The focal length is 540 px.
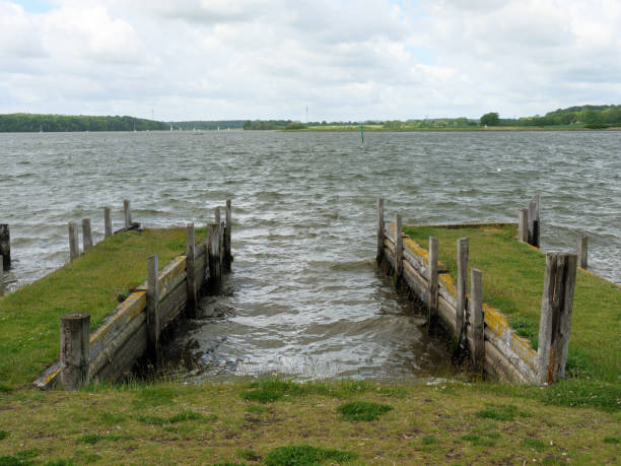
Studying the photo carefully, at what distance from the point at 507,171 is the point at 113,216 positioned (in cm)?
4153

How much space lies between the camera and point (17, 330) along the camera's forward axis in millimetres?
10016

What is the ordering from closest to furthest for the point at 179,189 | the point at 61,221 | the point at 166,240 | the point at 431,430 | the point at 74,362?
the point at 431,430 → the point at 74,362 → the point at 166,240 → the point at 61,221 → the point at 179,189

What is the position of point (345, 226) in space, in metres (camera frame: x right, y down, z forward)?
(1.83, -0.32, 28.05)

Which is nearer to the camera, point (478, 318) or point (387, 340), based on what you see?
point (478, 318)

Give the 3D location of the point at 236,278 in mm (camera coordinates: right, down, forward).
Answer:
(-2631, 1633, 19188)

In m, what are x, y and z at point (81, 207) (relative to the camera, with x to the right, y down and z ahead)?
(-14.43, -1.60, 33.84)

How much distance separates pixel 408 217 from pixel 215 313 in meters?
17.7

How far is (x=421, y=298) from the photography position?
14.9 m

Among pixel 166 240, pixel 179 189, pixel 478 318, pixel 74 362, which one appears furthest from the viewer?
pixel 179 189

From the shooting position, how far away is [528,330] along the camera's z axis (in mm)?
9484

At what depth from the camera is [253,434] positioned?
253 inches

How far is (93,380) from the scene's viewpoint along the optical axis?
8891mm

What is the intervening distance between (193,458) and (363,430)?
2.05 m

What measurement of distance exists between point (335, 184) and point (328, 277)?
89.0 ft

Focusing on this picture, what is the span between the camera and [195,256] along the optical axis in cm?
1609

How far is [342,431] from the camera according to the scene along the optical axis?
6465mm

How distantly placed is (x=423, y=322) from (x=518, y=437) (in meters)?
8.05

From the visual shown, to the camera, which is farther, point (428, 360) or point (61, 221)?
point (61, 221)

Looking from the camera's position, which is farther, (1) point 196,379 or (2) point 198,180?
(2) point 198,180

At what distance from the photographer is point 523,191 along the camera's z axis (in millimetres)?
41156

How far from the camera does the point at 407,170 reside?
5781cm

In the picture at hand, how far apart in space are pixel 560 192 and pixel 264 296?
31.3 metres
